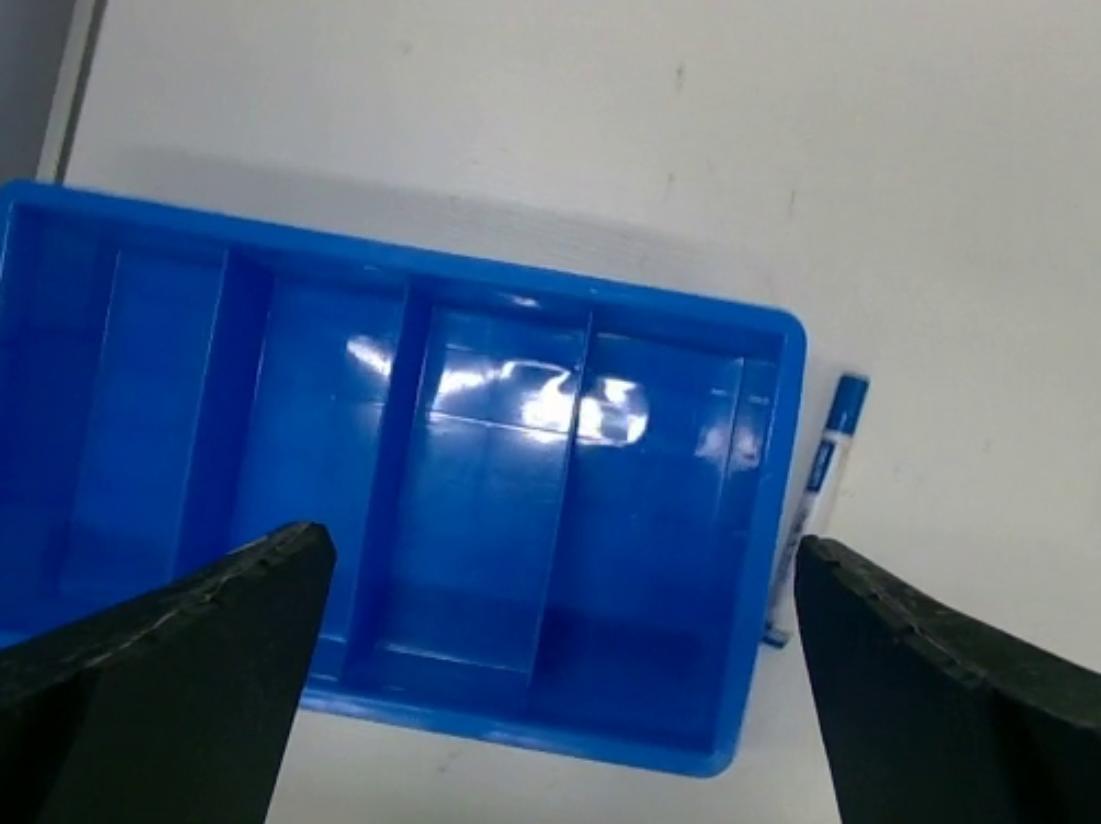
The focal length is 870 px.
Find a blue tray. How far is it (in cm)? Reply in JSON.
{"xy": [540, 456], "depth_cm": 43.9}
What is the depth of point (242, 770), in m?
0.12
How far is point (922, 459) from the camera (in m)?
0.45
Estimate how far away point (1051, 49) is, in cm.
44.9
